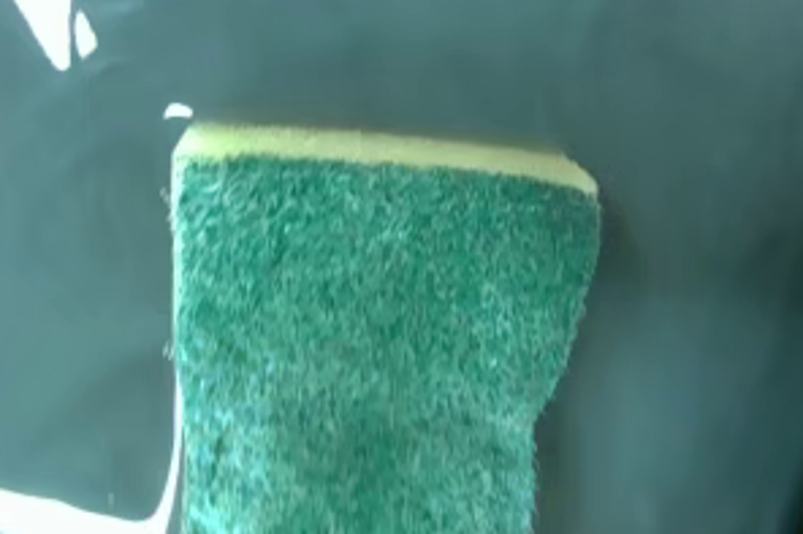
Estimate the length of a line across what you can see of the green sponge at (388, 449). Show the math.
Real span ≈ 5.0 cm
Edges: (181, 432), (533, 461)
Span in the image = √((533 − 181)² + (461 − 432)²) = 353 px
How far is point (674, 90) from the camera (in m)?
0.13
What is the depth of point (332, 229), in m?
0.11
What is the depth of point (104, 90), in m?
0.13
